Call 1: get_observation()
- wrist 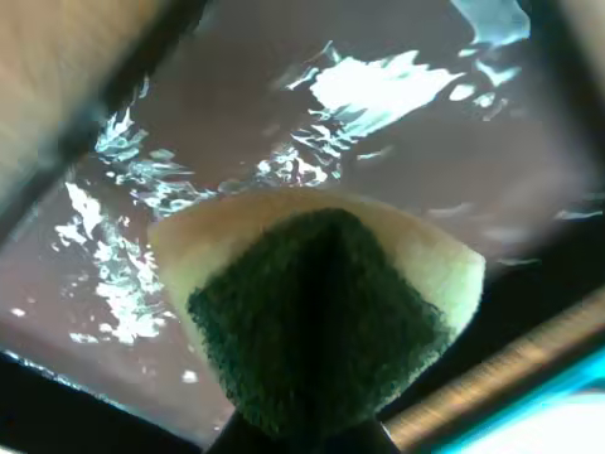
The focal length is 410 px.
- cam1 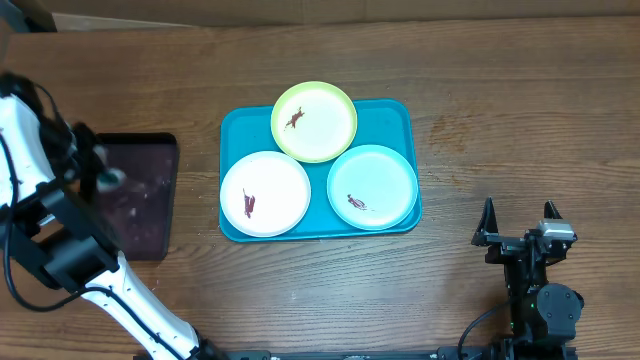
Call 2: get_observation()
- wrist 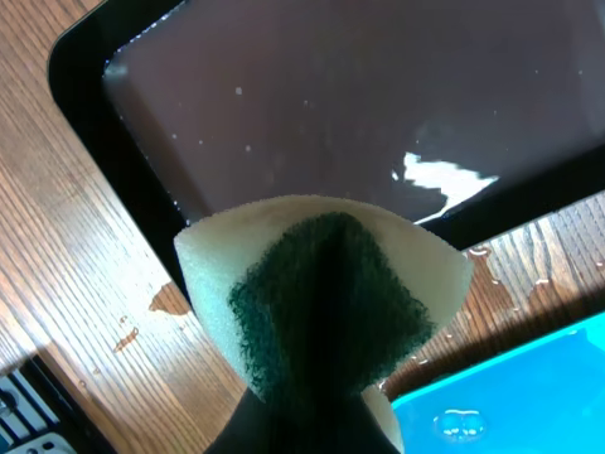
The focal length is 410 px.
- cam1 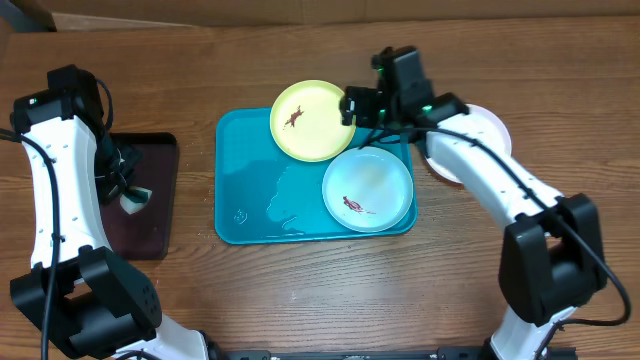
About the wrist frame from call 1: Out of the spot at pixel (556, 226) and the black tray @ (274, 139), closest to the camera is the black tray @ (274, 139).
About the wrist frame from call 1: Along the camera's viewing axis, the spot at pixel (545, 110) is 17.4 cm out.
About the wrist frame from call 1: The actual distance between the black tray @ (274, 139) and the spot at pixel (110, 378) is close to 16.2 cm.
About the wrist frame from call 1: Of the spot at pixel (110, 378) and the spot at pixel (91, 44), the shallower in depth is the spot at pixel (91, 44).
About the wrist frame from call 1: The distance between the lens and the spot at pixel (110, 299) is 19.6 cm.
